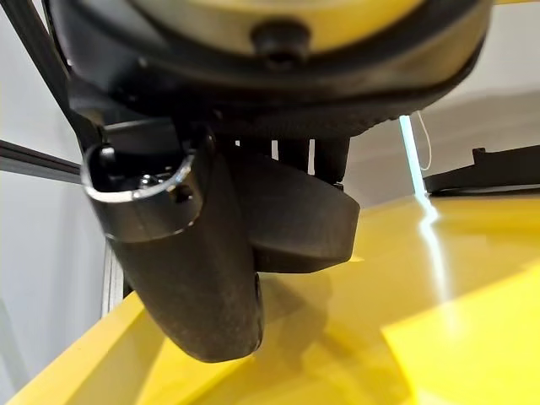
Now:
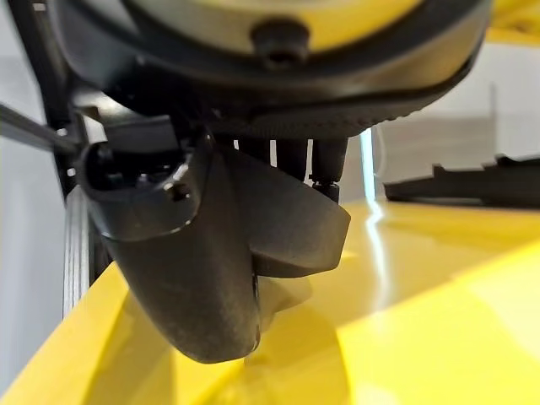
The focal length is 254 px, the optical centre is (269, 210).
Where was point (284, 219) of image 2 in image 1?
moved
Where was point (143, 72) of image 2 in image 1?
on the gripper
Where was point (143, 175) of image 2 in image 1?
on the gripper
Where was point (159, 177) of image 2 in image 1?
on the gripper
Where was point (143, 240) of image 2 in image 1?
on the gripper
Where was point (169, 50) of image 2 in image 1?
on the gripper
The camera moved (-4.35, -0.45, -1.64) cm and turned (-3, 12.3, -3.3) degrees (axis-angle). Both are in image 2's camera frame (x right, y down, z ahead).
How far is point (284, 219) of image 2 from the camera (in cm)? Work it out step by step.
Same point in image 1: it moved, so can't triangulate
Depth: about 8.3 cm
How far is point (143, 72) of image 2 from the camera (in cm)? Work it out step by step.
Same point in image 1: it moves with the camera, so can't triangulate
Depth: about 4.5 cm
